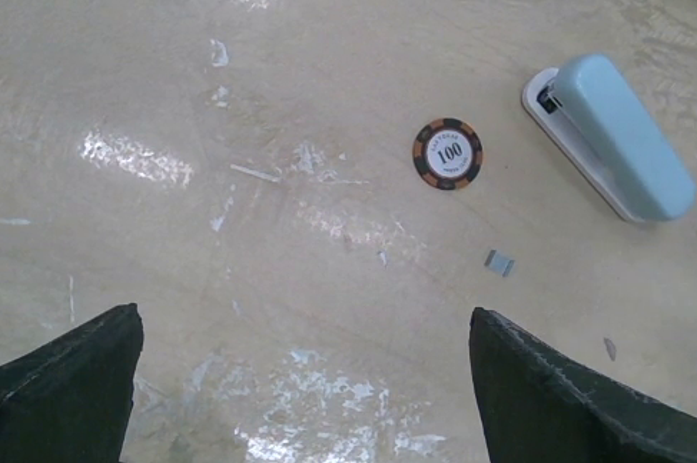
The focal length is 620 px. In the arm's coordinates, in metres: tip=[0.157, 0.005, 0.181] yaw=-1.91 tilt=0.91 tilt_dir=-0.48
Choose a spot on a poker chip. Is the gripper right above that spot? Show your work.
Poker chip: at (444, 143)
Spot straight below the gripper: (262, 285)
Offset right in the image ≈ 0.099 m
Offset up in the image ≈ 0.077 m
Image right, in the arm's axes = (cos(yaw), sin(yaw)) = (cos(-1.91), sin(-1.91)) = (-0.333, -0.943)
Image up, in the arm's axes = (-sin(yaw), cos(yaw)) = (0.943, -0.333)
Move = offset right × image right + offset up × image up = 0.099 × (-0.333, -0.943) + 0.077 × (0.943, -0.333) = (0.040, -0.119) m
New position = tip + move = (0.157, 0.005) + (0.040, -0.119) = (0.197, -0.114) m
Length of the move = √(0.040² + (-0.119)²) = 0.126 m
Lined up (within 0.02 m)? 0.126 ≥ 0.02, so no
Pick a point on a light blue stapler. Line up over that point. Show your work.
Light blue stapler: at (584, 106)
Spot straight below the gripper: (262, 285)
Offset right in the image ≈ 0.157 m
Offset up in the image ≈ 0.090 m
Image right, in the arm's axes = (cos(yaw), sin(yaw)) = (cos(-1.91), sin(-1.91)) = (-0.333, -0.943)
Image up, in the arm's axes = (-sin(yaw), cos(yaw)) = (0.943, -0.333)
Move = offset right × image right + offset up × image up = 0.157 × (-0.333, -0.943) + 0.090 × (0.943, -0.333) = (0.033, -0.178) m
New position = tip + move = (0.157, 0.005) + (0.033, -0.178) = (0.190, -0.173) m
Length of the move = √(0.033² + (-0.178)²) = 0.181 m
Lined up already (within 0.02 m)? 0.181 ≥ 0.02, so no
